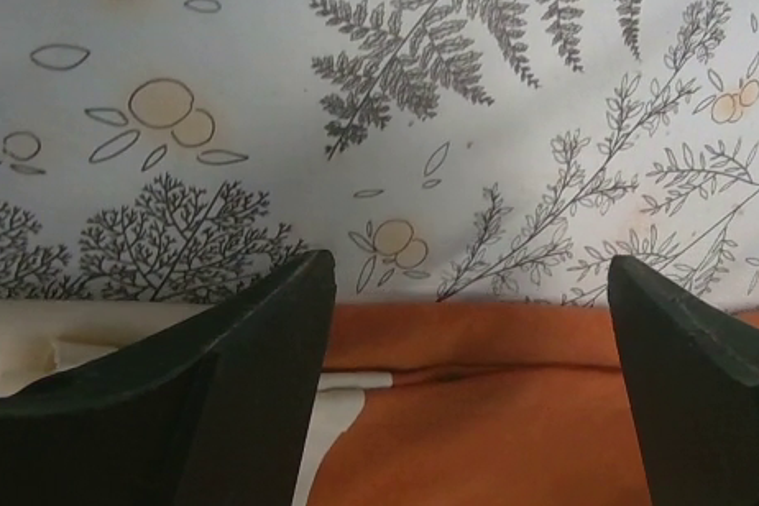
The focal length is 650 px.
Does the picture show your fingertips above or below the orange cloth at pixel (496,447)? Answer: Above.
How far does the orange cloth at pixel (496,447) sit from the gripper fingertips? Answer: 74 mm.
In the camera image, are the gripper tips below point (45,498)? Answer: No.
